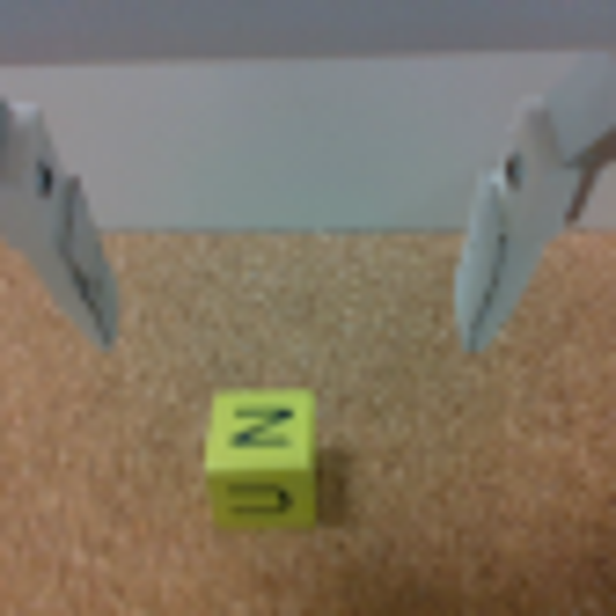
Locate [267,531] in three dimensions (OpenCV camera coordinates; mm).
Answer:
(-17, 78, 270)

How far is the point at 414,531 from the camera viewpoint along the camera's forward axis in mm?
267

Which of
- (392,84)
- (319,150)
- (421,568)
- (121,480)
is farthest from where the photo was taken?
(319,150)

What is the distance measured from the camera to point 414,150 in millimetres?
370

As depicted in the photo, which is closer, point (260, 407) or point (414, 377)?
point (260, 407)

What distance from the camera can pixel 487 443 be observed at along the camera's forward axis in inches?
11.54

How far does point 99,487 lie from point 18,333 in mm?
100

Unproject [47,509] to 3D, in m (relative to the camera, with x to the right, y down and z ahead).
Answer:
(-0.097, 0.073, 0.281)

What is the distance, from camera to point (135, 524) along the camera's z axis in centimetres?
27.5

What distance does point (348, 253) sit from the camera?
0.383m

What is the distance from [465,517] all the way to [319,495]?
5.2 cm

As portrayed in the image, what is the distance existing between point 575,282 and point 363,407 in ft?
0.405

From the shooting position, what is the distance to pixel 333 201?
390 millimetres

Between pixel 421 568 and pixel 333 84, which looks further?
pixel 333 84

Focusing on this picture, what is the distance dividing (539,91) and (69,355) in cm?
24.0

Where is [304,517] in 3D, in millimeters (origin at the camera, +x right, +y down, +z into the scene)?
(-4, 72, 265)

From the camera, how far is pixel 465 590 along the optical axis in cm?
25.1

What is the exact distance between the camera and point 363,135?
1.206ft

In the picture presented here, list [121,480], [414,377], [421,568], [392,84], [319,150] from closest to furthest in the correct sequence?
[421,568], [121,480], [414,377], [392,84], [319,150]

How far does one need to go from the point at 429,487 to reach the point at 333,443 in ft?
0.131

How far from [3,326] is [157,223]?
9.4cm

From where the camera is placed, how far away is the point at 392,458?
290 mm
